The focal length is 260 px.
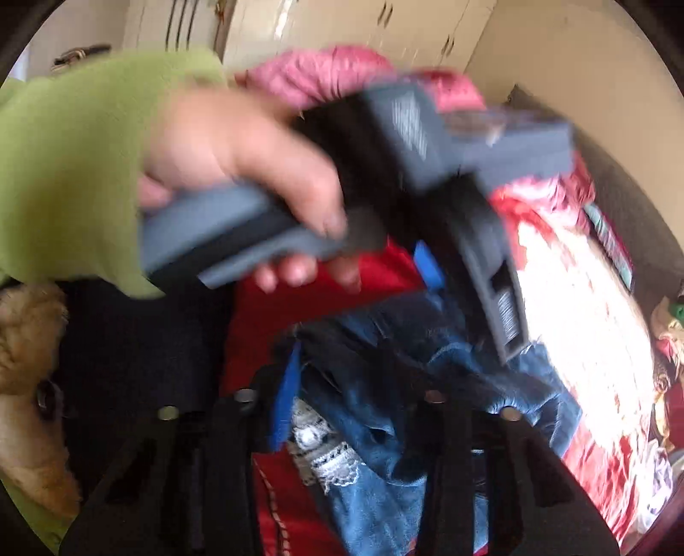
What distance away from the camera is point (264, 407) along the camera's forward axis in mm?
67

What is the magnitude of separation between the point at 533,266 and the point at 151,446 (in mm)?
420

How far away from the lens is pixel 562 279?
12.38 inches

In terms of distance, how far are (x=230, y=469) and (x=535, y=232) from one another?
0.480 m

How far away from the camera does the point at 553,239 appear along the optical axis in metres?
0.443

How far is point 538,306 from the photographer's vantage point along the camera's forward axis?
0.822 feet

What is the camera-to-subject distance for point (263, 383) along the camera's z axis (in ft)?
0.250

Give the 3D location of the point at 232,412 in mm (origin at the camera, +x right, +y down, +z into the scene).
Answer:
(-30, 36, 62)

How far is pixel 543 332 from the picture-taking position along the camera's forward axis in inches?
8.90

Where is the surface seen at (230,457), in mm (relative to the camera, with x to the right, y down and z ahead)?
(-25, 40, 46)

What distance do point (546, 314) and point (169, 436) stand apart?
0.359 m

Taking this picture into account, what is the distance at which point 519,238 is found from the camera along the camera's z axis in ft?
1.065

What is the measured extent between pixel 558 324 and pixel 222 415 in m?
0.359

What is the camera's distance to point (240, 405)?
6.5cm
